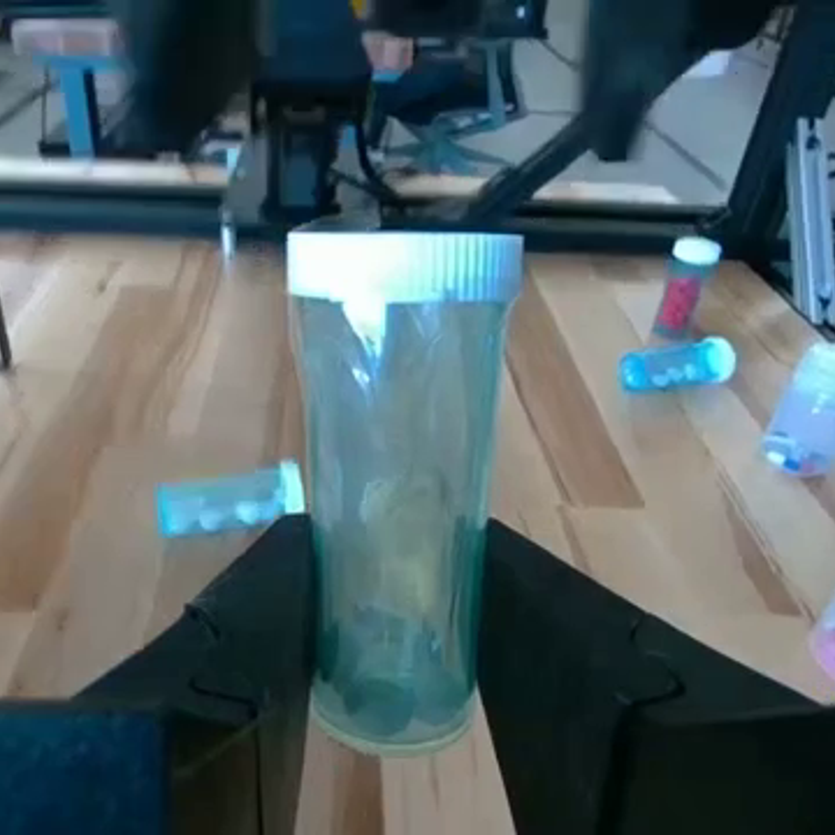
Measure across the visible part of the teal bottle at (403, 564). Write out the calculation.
Actual span ≈ 6.0 cm
Edges: (403, 233), (403, 752)
Span in the image = 752 - 233 = 519 px
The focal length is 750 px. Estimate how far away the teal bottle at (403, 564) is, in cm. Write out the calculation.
Distance from the camera = focal length × actual span / span in the image = 750 × 6.0 / 519 = 8.7 cm
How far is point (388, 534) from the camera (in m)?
0.086
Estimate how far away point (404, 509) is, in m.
0.086
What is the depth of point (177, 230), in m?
0.599
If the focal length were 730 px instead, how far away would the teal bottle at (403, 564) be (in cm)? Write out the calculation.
Distance from the camera = focal length × actual span / span in the image = 730 × 6.0 / 519 = 8.4 cm
